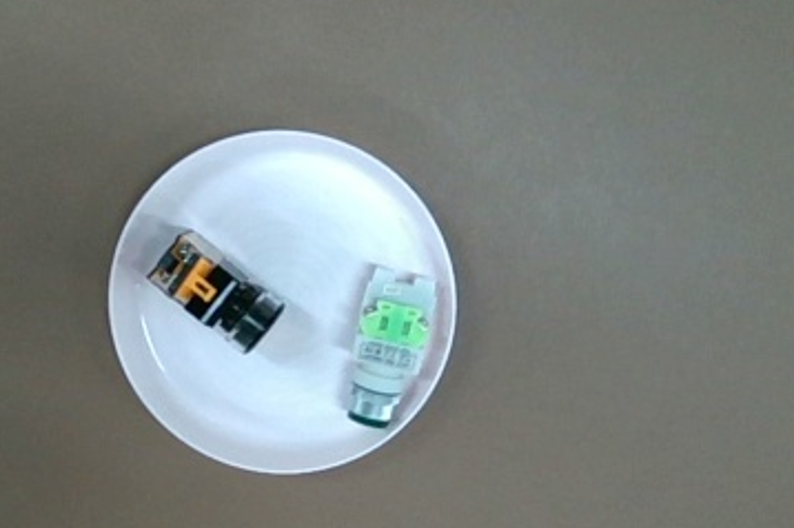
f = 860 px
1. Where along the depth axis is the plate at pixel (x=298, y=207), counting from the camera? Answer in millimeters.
Close to 453 mm.
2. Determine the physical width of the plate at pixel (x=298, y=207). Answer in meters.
0.183 m
